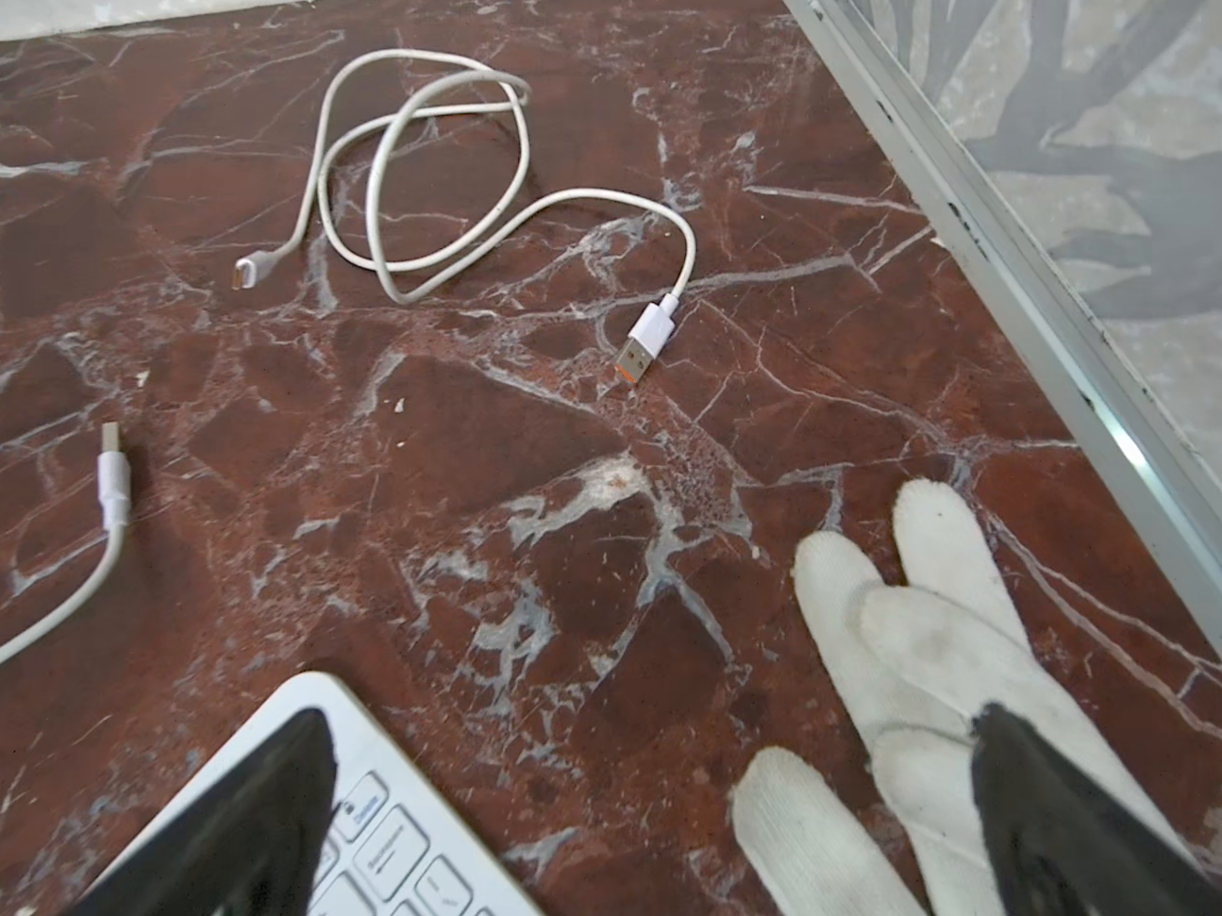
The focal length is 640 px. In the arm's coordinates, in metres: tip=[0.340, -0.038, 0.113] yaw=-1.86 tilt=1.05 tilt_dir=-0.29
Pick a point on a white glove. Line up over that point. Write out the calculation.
White glove: pixel (892, 655)
Where the gripper would land: (649, 781)
Error right in the picture ~ 0.072 m
Error up in the picture ~ 0.030 m
Picture right, in the arm's axes = (cos(yaw), sin(yaw)) = (cos(-1.86), sin(-1.86)) = (-0.285, -0.958)
Picture up, in the arm's axes = (-sin(yaw), cos(yaw)) = (0.958, -0.285)
Move = error right * picture right + error up * picture up = 0.072 * (-0.285, -0.958) + 0.030 * (0.958, -0.285) = (0.008, -0.078) m
New position = tip + move = (0.340, -0.038) + (0.008, -0.078) = (0.348, -0.116) m
Distance to move = sqrt(0.008**2 + (-0.078)**2) = 0.078 m
Lined up before the move (within 0.02 m)? 0.078 >= 0.02, so no
